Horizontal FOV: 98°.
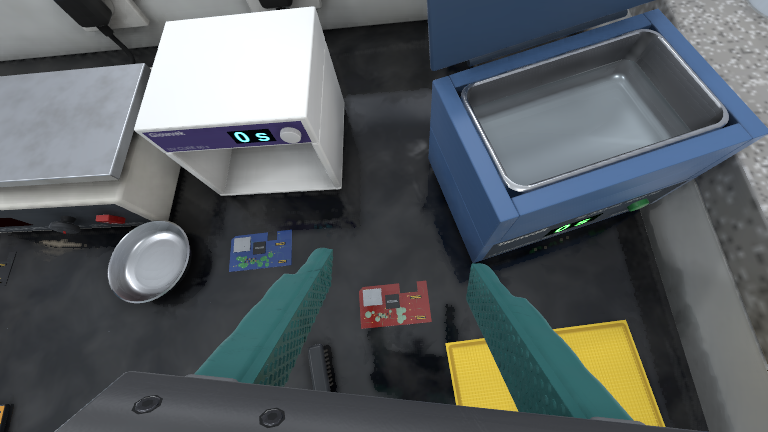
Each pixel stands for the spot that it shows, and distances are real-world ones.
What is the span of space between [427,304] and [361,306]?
0.193ft

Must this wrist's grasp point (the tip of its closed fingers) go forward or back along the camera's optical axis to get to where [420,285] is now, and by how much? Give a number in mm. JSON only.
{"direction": "forward", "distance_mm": 98}

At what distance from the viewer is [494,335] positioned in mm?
149

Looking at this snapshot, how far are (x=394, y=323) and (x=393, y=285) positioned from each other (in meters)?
0.033

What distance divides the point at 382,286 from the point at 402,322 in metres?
0.036

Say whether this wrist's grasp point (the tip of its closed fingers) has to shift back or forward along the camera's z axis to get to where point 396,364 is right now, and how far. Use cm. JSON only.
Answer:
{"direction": "forward", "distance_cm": 7.8}

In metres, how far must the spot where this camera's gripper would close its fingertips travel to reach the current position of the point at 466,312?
0.118

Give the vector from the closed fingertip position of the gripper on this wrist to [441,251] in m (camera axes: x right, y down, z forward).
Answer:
(0.044, -0.003, 0.109)

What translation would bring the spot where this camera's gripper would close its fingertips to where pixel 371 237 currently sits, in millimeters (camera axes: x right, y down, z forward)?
(-22, -15, 120)

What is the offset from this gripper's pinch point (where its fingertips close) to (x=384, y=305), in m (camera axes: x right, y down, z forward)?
(-0.009, 0.044, 0.095)

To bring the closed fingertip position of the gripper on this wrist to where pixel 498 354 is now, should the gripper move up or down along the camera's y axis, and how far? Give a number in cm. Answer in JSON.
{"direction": "down", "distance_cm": 2.3}

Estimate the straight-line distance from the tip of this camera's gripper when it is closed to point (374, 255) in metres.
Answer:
0.115

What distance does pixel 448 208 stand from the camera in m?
0.328

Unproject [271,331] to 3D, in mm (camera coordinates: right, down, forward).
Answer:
(-37, 38, 111)

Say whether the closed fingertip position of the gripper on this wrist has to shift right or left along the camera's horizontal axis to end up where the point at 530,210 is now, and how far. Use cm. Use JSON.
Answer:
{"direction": "right", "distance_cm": 7.8}

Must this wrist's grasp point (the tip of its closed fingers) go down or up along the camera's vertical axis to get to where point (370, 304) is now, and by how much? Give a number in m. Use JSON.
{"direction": "down", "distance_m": 0.043}

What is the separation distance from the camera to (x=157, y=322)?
31.5cm

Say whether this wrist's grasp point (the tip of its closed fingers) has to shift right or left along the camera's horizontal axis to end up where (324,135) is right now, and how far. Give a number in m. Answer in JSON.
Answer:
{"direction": "left", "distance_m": 0.060}

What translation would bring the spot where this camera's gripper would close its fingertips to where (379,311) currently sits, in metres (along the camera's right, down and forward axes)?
(-0.014, 0.049, 0.094)

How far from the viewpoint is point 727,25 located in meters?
0.277
